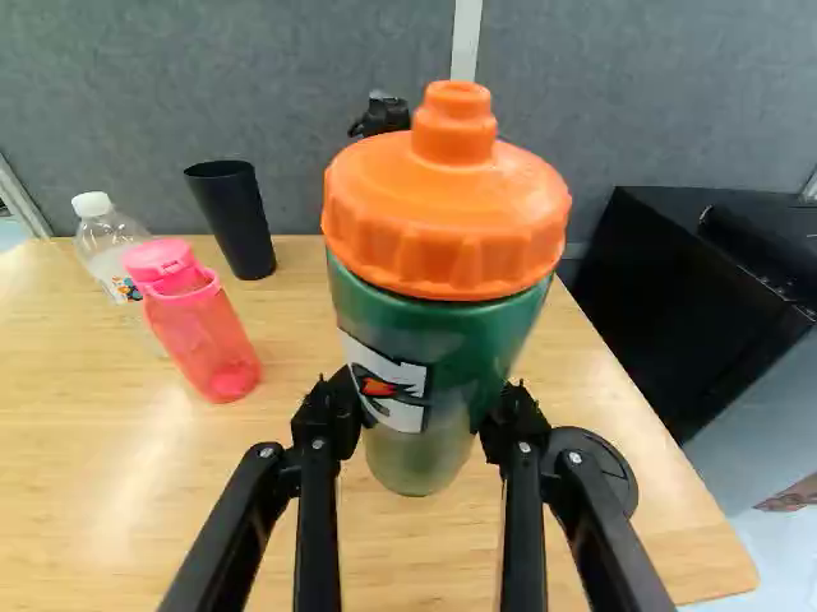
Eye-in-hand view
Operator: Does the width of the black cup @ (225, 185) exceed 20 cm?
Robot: No
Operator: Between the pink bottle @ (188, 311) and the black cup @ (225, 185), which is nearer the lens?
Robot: The pink bottle
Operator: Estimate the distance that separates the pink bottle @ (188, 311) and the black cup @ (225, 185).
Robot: 0.26 m
